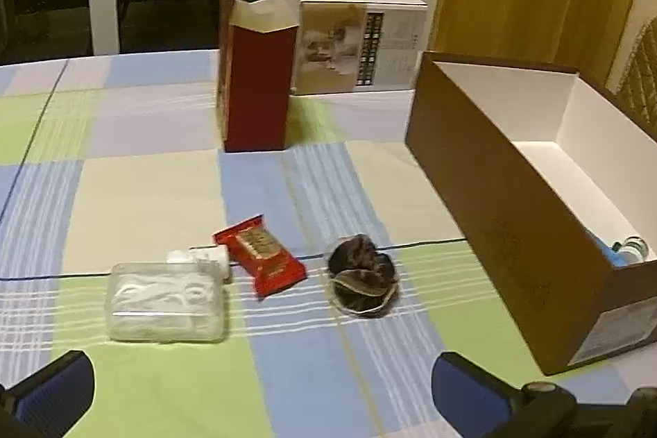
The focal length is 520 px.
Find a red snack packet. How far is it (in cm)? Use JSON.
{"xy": [272, 268], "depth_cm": 40.8}
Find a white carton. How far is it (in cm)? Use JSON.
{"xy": [361, 28], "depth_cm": 62.3}
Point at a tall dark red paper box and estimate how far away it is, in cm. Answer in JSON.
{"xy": [257, 30], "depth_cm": 47.2}
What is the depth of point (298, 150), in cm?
56.7
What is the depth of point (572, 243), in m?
0.32
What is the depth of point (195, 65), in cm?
72.5
